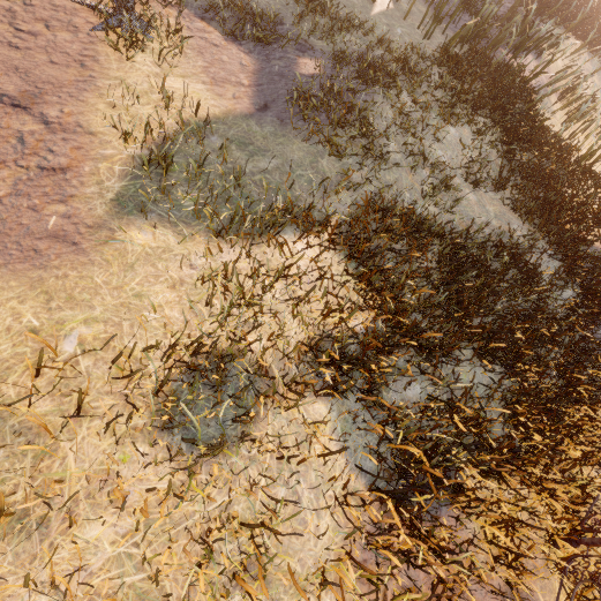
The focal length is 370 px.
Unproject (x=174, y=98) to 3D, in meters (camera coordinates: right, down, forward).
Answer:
(-1.94, -3.15, 5.80)

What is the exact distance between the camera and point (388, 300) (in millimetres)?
4821

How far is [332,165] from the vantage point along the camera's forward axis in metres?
6.01

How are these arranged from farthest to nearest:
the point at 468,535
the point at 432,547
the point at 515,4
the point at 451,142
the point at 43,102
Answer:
the point at 515,4
the point at 451,142
the point at 43,102
the point at 468,535
the point at 432,547

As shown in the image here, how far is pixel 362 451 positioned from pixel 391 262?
2.83 m

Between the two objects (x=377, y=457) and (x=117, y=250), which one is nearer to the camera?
(x=377, y=457)

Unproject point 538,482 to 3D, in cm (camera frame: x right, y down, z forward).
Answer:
(338, 258, 511)

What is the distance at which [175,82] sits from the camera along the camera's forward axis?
600 cm

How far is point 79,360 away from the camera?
3.55 metres

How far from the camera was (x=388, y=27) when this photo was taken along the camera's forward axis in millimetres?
8833

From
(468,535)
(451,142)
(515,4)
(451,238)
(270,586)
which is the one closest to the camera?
(270,586)

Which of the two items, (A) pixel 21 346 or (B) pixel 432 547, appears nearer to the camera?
(A) pixel 21 346

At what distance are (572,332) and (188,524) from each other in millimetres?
7534

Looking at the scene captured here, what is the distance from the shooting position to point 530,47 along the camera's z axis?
11.2 m

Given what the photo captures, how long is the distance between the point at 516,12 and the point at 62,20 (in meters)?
13.0

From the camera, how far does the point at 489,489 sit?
4410 mm

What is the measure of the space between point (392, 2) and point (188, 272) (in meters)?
9.84

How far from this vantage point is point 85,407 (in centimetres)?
337

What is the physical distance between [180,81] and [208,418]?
213 inches

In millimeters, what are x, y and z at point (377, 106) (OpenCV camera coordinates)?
(1536, -3822, 7109)

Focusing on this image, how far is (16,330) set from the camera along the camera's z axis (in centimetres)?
356

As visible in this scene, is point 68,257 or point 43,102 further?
point 43,102

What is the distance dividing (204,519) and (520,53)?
14.4 m
